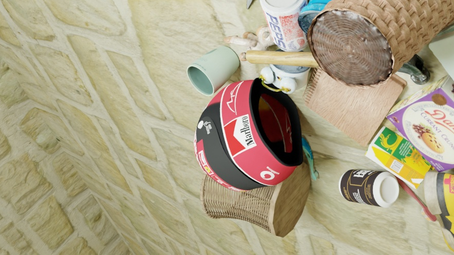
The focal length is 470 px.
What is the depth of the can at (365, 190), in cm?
101.5
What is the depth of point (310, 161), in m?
1.149
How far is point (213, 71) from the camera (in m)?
1.062
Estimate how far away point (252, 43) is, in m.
0.931
